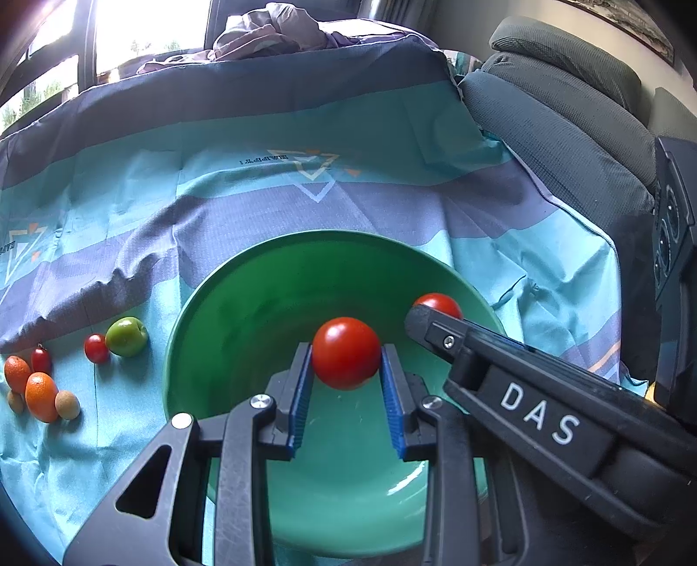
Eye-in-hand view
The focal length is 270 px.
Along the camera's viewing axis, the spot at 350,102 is 47.1 cm out.
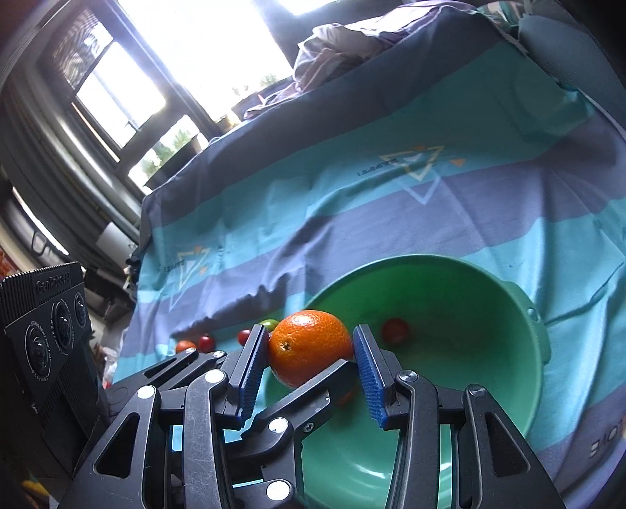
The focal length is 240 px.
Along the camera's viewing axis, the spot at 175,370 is 12.3 cm out.
